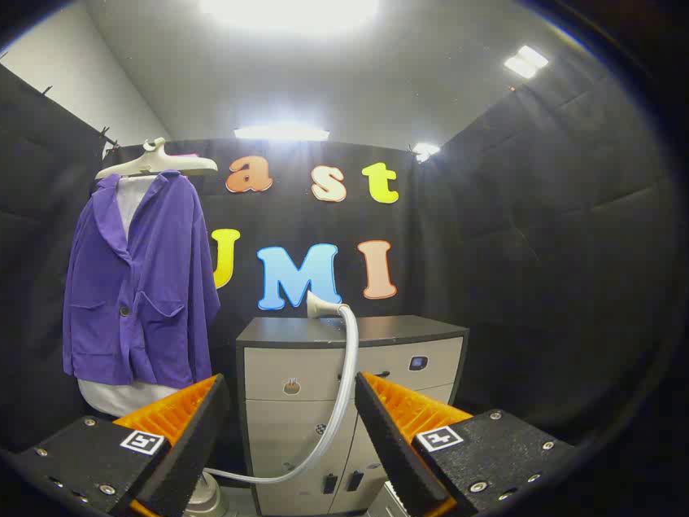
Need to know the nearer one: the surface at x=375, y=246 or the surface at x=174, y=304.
Of the surface at x=375, y=246 and the surface at x=174, y=304, nearest the camera position is the surface at x=174, y=304.
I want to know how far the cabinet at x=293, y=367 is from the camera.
The camera is separated from the cabinet at x=293, y=367 by 49.8 cm.
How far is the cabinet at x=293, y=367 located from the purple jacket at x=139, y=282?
The cabinet at x=293, y=367 and the purple jacket at x=139, y=282 are 38.5 cm apart.
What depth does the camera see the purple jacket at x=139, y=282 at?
The scene depth at the purple jacket at x=139, y=282 is 43.1 cm.
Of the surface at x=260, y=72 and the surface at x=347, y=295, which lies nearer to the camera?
Between the surface at x=260, y=72 and the surface at x=347, y=295, the one closer to the camera is the surface at x=347, y=295.
